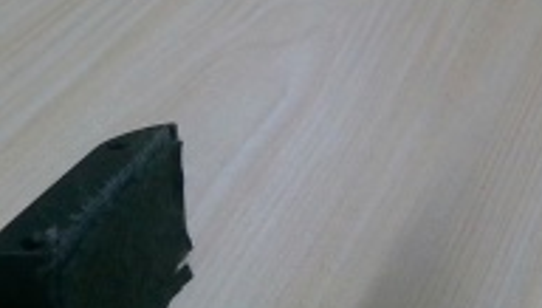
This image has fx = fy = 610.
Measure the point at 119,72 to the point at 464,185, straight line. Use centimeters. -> Best guess: 11.8 centimeters.
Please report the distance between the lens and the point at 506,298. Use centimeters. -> Roughly 16.7 centimeters from the viewpoint.
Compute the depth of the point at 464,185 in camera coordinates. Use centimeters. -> 18.6 centimeters from the camera.
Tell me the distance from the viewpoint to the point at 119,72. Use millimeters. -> Its depth is about 212 millimeters.
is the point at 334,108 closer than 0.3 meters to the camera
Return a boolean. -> True
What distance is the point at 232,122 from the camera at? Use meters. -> 0.200 meters, roughly.
